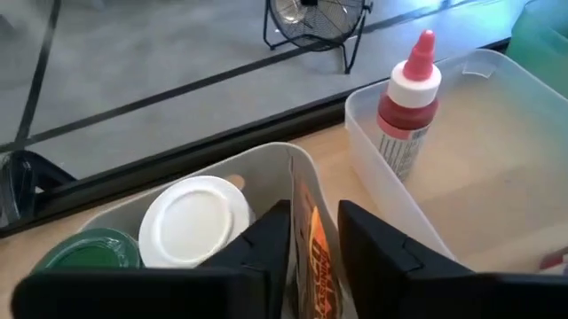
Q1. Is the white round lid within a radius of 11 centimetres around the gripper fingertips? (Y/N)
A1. Y

